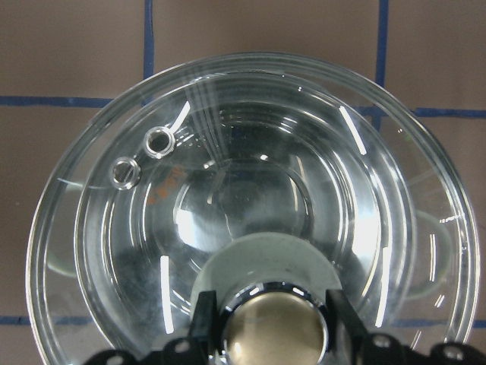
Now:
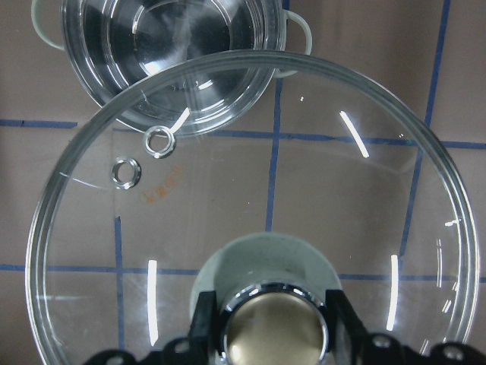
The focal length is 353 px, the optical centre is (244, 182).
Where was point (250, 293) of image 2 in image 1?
moved
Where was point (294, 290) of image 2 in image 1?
moved
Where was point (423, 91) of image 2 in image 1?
out of view
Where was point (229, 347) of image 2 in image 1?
moved
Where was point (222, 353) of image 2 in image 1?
moved
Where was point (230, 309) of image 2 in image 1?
moved
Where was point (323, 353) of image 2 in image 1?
moved
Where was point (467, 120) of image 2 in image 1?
out of view
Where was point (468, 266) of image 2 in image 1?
moved
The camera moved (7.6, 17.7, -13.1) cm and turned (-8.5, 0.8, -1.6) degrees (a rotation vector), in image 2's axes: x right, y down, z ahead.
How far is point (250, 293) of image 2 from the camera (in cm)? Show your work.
In image 1: it moved, so can't triangulate
Depth ≈ 13.6 cm
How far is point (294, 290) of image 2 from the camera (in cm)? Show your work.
In image 1: it moved, so can't triangulate
Depth ≈ 13.8 cm
